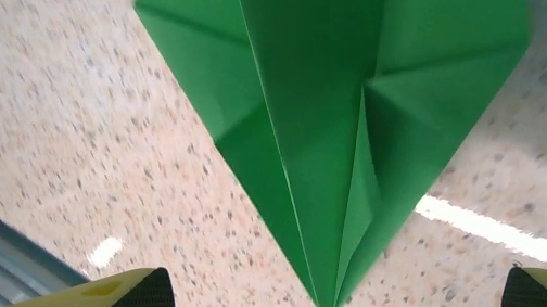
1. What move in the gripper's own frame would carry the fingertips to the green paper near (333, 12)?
0.1 centimetres to the left; 5.0 centimetres up; 4.9 centimetres forward.
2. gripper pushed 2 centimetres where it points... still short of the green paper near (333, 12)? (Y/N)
Y.
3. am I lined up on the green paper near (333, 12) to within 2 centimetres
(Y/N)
N.
